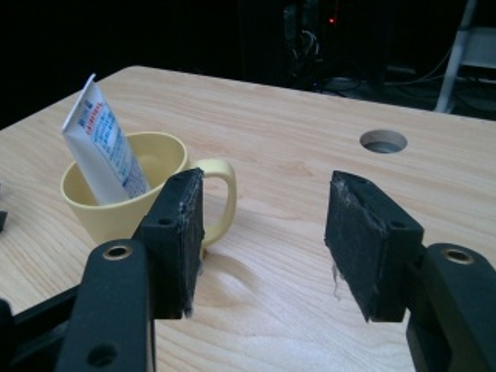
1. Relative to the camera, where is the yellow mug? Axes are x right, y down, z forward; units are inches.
(-3.1, 0.8, 8.0)
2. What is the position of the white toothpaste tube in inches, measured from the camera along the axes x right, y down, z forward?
(-2.8, -0.5, 7.3)
